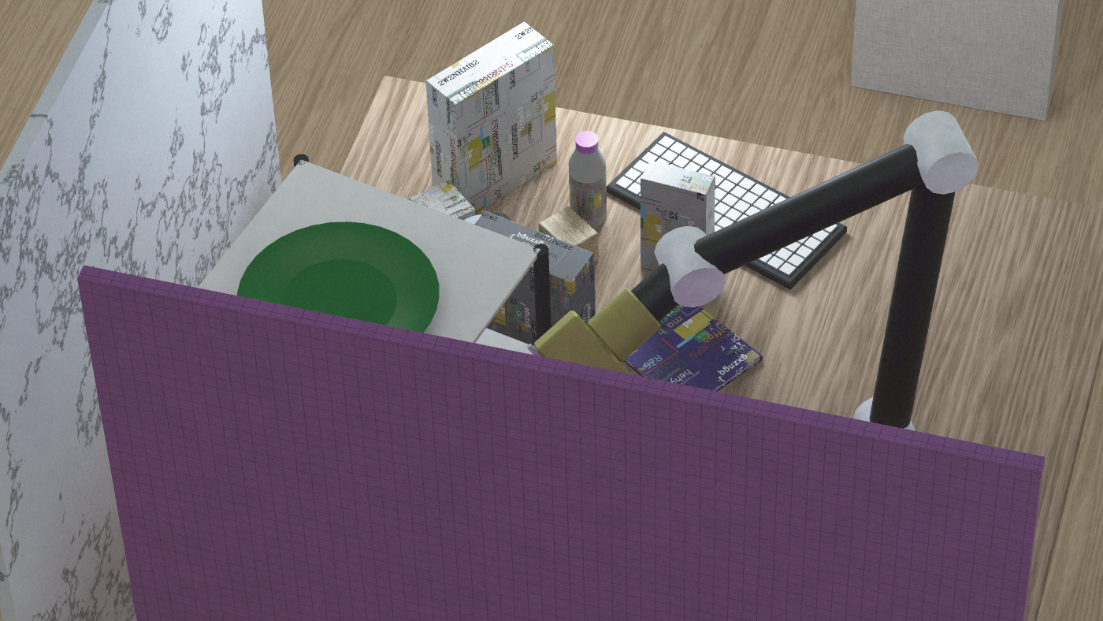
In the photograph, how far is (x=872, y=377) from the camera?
15.035 ft

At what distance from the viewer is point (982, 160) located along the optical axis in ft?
19.530

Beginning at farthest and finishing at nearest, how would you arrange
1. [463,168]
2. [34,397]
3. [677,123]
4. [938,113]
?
1. [677,123]
2. [463,168]
3. [34,397]
4. [938,113]

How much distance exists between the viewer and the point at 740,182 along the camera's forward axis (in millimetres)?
4803

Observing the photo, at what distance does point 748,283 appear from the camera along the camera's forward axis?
15.413 feet

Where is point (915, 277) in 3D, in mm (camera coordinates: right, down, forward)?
(421, -39, 4157)

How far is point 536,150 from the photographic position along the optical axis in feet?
15.760

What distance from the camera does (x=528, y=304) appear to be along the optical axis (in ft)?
14.753

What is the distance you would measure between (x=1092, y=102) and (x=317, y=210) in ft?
6.964

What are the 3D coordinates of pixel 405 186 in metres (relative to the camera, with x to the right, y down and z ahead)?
(-0.197, -0.167, 4.831)

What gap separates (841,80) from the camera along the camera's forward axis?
6088mm

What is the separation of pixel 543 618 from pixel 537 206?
32.35 inches

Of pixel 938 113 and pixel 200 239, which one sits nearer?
pixel 938 113

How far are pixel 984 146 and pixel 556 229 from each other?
147.1 cm

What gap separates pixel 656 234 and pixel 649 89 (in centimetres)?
145.7

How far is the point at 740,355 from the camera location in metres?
4.601

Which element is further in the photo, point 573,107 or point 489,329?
point 573,107
